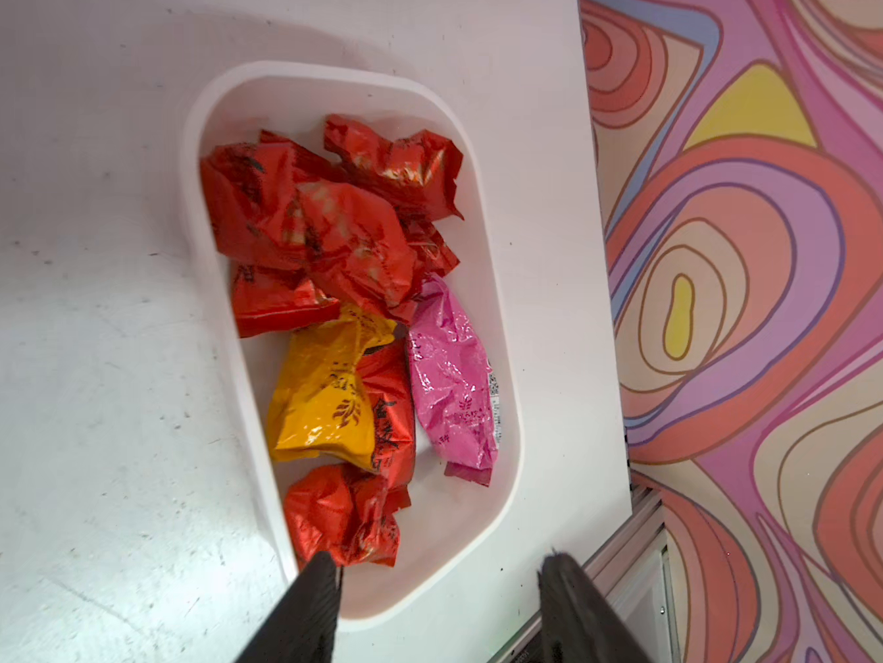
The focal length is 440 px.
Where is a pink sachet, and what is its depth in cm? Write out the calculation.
Pixel: (451, 374)
Opposite edges: (443, 280), (462, 478)
Span in pixels = √((462 - 443)² + (478 - 280)²) = 199 px
Physical span ≈ 12.7 cm
Distance = focal length · physical span / span in pixels = 440 · 12.7 / 199 = 28.1 cm
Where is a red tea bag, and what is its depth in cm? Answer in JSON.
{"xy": [407, 168], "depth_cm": 23.6}
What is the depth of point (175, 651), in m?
0.212
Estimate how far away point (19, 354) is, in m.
0.178
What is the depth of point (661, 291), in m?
0.530
